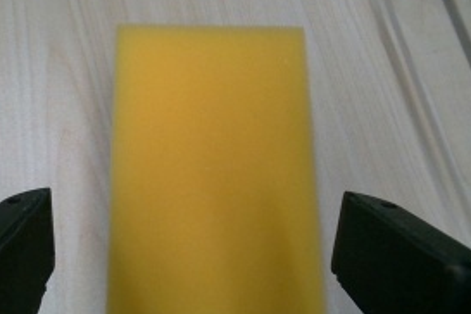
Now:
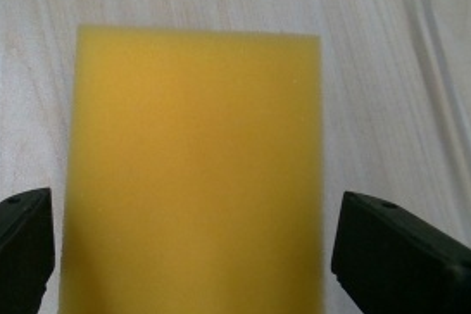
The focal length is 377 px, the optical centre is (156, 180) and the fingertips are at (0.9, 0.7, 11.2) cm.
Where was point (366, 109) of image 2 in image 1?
[347, 92]
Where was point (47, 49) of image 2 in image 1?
[83, 51]
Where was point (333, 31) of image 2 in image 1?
[316, 31]
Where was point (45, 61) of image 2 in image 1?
[82, 62]
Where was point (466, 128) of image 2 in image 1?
[431, 105]
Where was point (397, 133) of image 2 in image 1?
[374, 111]
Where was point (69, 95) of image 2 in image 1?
[104, 92]
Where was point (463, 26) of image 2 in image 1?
[421, 25]
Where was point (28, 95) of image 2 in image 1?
[68, 93]
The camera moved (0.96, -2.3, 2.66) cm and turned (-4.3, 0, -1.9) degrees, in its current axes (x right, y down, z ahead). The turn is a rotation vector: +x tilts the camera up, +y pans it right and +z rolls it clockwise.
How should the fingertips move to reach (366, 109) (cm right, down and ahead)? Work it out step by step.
Same point in image 1: (347, 92)
Lens distortion: small
Without the rotation = (347, 92) rotated by (4.3, 0, 1.9) degrees = (354, 68)
Parallax in y = 68 - 109 = -41 px
Pixels from centre = 68 - 180 = -112 px
Depth = (focal length * move down - pixels from centre * move ahead) / parallax = (377 * (-2.3) - (-112) * 2.66) / (-41) = (-867.1 - (-297.92)) / (-41) = -569.18 / (-41) = 13.9 cm
Right of the camera = (x - centre x) * depth / focal length = (366 - 156) * 13.9 / 377 = 7.7 cm
Down from the camera = (y - centre y) * depth / focal length = (109 - 180) * 13.9 / 377 = -2.6 cm
From the fingertips = (right, down, depth) - fingertips = (7.7, -2.6, 13.9) - (0.9, 0.7, 11.2) = (6.8, -3.3, 2.7) cm
Between the fingers? no
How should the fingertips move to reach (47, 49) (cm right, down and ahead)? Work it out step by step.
Same point in image 1: (83, 51)
Lens distortion: small
Without the rotation = (83, 51) rotated by (4.3, 0, 1.9) degrees = (86, 16)
Parallax in x = 86 - 47 = 39 px
Pixels from centre = 86 - 156 = -70 px
Depth = (focal length * move right - pixels from centre * move ahead) / parallax = (377 * 0.96 - (-70) * 2.66) / 39 = (361.92 - (-186.2)) / 39 = 548.12 / 39 = 14.1 cm
Right of the camera = (x - centre x) * depth / focal length = (47 - 156) * 14.1 / 377 = -4.1 cm
Down from the camera = (y - centre y) * depth / focal length = (49 - 180) * 14.1 / 377 = -4.9 cm
From the fingertips = (right, down, depth) - fingertips = (-4.1, -4.9, 14.1) - (0.9, 0.7, 11.2) = (-5.0, -5.6, 2.9) cm
Between the fingers? no
